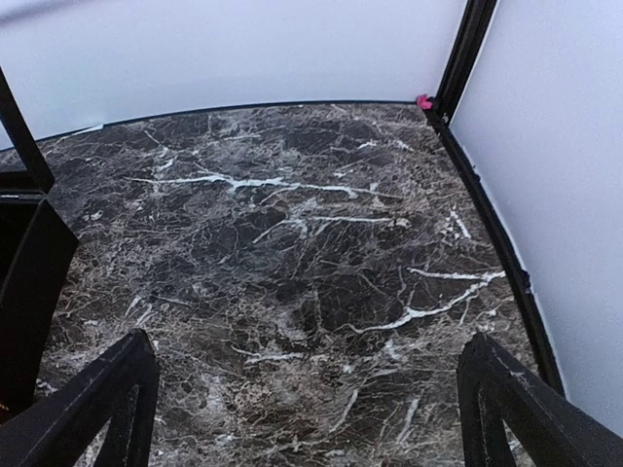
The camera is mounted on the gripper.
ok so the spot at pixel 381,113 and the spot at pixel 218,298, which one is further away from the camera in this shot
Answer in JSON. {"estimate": "spot at pixel 381,113"}
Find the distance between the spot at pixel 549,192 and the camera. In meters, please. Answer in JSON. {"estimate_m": 0.317}
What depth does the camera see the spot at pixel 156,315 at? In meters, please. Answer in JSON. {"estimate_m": 0.279}
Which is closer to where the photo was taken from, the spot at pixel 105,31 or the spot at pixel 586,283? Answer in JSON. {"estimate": "spot at pixel 586,283"}
